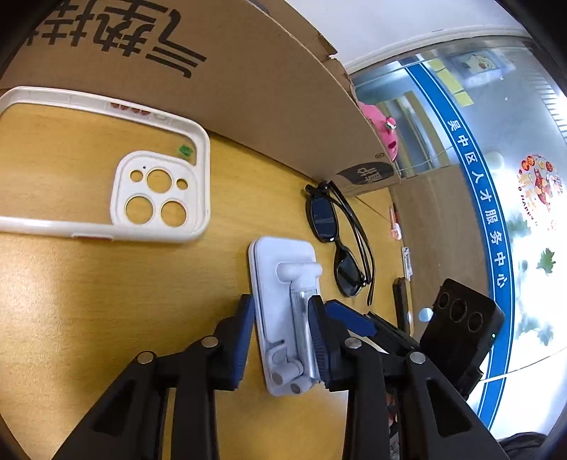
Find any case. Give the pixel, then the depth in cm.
156,190, 9.6 cm

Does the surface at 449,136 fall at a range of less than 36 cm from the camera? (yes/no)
no

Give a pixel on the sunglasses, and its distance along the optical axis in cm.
340,246, 23.7 cm

